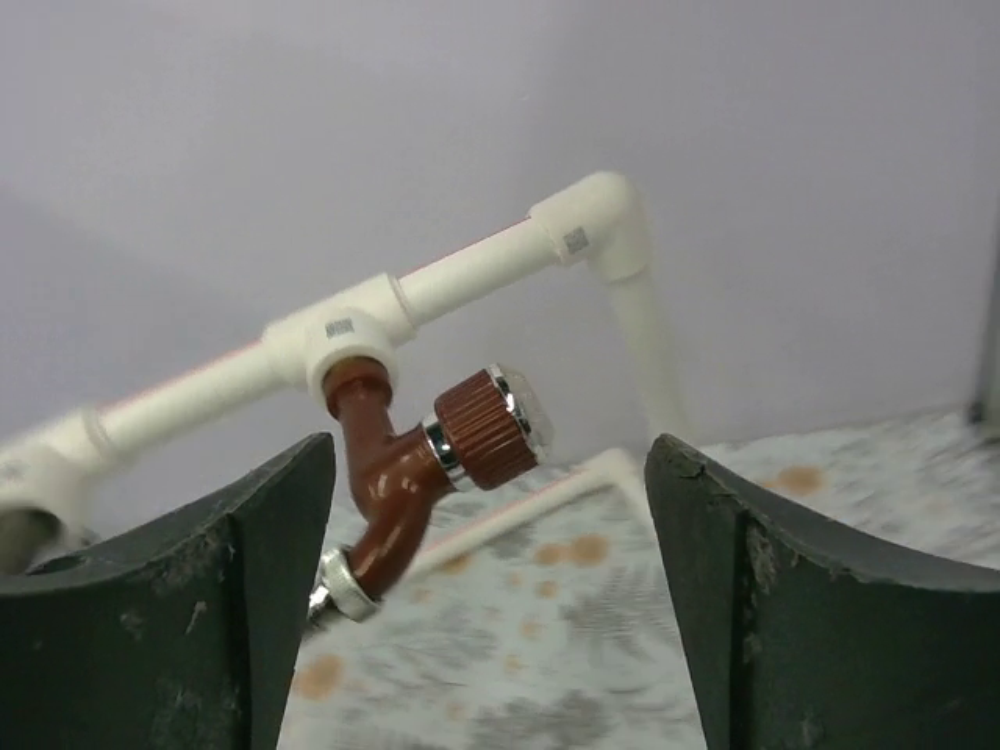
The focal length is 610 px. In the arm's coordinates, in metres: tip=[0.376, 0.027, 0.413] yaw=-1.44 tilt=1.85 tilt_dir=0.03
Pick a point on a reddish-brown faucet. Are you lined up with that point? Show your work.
Reddish-brown faucet: at (485, 436)
Where the gripper would land if lowered straight down: below the picture
Gap right in the picture ≈ -0.009 m
Gap up in the picture ≈ 0.037 m
Picture right, in the arm's axes = (cos(yaw), sin(yaw)) = (cos(-1.44), sin(-1.44)) = (0.130, -0.991)
Picture up, in the arm's axes = (-sin(yaw), cos(yaw)) = (0.991, 0.130)
Move = gap right · picture right + gap up · picture up = -0.009 · (0.130, -0.991) + 0.037 · (0.991, 0.130) = (0.035, 0.014) m
New position = tip + move = (0.376, 0.027) + (0.035, 0.014) = (0.411, 0.041) m
Distance to move = √(0.035² + 0.014²) = 0.038 m
Lined up (within 0.02 m)? 0.038 ≥ 0.02, so no
